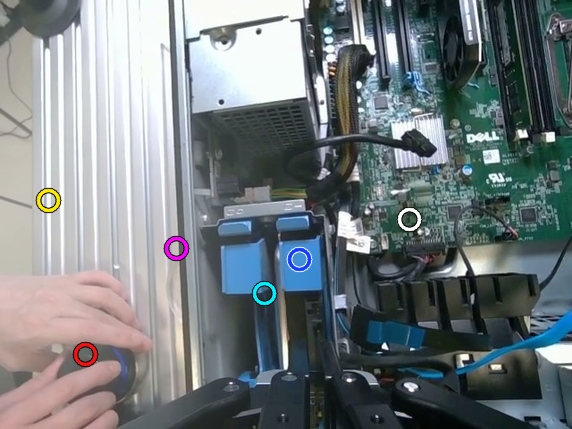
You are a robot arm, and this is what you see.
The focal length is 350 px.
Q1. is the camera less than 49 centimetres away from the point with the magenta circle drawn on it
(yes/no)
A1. yes

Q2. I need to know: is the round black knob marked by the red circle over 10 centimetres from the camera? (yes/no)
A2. yes

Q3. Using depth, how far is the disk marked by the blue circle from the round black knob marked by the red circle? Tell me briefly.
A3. Estimated: 25.4 centimetres.

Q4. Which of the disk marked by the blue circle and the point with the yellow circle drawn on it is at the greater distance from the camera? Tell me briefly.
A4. It would be the point with the yellow circle drawn on it.

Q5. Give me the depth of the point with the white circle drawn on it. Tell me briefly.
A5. 31.2 centimetres or so.

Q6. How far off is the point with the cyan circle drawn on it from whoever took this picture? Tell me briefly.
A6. Maybe 20.6 centimetres.

